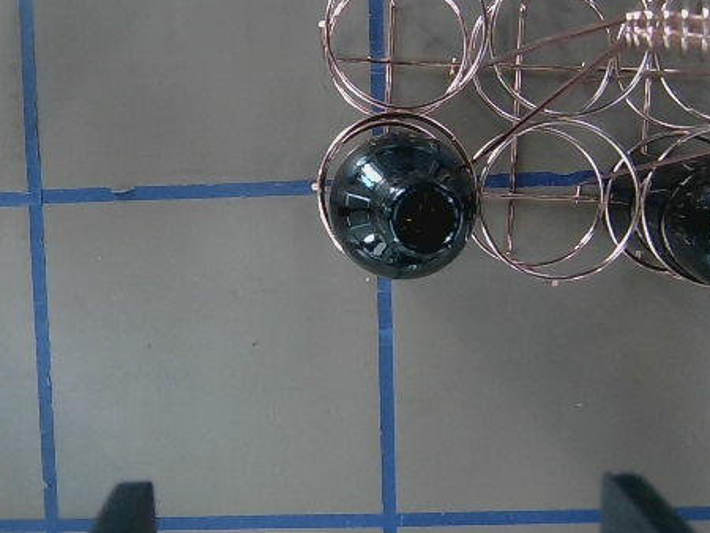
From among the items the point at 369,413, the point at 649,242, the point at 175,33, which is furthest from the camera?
the point at 369,413

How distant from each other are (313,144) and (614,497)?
0.387 metres

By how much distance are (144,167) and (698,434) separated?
43.0cm

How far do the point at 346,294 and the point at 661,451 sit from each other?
0.248 metres

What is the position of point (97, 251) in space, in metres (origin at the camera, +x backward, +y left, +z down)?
(-0.509, 0.182, -0.010)

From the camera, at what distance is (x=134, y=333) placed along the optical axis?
1.697 ft

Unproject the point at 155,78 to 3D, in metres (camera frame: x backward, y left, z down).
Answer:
(-0.494, 0.138, -0.131)

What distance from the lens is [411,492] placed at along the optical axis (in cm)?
53.3

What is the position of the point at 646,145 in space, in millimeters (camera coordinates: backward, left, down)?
(-497, -196, -82)

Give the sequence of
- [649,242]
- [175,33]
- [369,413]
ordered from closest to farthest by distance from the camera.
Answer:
[649,242]
[175,33]
[369,413]

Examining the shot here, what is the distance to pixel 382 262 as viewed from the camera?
347 mm

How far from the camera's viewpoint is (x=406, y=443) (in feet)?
1.733

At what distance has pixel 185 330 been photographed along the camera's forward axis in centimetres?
51.7

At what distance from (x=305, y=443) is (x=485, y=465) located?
128 mm

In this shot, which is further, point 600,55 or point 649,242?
point 600,55

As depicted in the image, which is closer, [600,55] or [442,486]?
[600,55]

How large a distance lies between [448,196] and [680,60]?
1.077 ft

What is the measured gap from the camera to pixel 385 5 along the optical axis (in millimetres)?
489

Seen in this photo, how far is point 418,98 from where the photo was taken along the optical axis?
0.498 metres

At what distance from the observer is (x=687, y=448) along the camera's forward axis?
0.530 m

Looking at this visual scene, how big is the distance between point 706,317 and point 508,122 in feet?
0.632

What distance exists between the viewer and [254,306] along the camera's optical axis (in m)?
0.515
